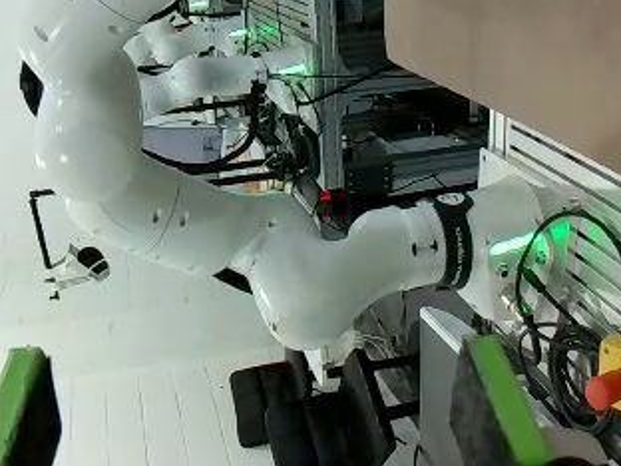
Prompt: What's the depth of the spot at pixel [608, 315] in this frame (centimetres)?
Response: 83.1

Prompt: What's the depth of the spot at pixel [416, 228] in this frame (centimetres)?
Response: 89.6

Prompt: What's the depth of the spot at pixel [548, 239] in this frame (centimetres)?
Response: 90.9

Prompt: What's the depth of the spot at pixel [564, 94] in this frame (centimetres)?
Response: 62.8

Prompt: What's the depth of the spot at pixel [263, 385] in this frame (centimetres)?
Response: 302.7

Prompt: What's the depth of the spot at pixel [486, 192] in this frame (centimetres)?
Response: 95.0

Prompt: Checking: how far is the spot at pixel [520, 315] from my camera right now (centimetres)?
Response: 90.0

